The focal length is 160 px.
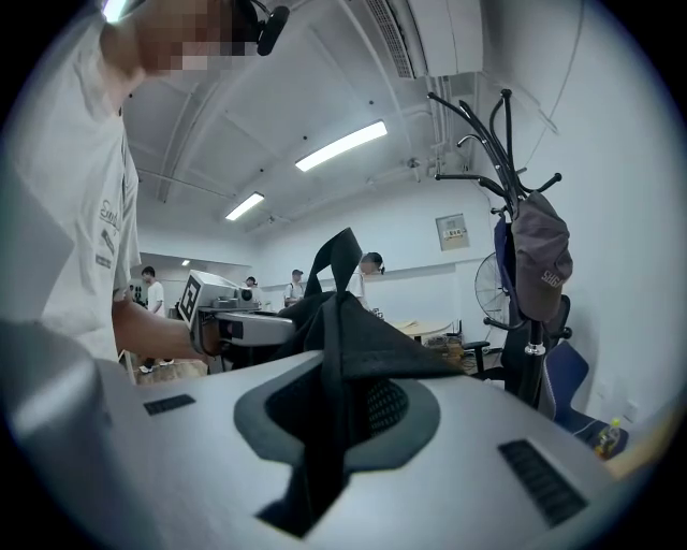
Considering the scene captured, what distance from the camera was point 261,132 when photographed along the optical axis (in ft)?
5.731

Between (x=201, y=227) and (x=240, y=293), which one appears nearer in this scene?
(x=240, y=293)

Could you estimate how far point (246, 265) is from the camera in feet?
14.117

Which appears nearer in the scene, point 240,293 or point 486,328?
point 240,293

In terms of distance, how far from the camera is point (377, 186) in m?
2.814

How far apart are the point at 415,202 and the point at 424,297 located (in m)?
1.616

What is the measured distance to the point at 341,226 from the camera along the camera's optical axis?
3.191m

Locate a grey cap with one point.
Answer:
[539, 259]

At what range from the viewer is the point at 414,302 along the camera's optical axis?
2.528m

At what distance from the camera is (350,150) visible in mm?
2098

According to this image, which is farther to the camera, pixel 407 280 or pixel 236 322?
pixel 407 280

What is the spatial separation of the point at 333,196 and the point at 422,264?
6.955 ft

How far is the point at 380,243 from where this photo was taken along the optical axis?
9.247ft

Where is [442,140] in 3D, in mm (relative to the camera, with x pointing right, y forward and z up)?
(1405, 1702, 1911)

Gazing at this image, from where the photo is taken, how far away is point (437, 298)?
7.781 feet

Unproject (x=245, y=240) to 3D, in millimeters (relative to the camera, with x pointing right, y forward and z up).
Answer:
(-2828, 4199, 991)

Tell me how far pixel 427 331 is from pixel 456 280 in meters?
1.503

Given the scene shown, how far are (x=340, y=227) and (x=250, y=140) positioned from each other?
7.206 ft
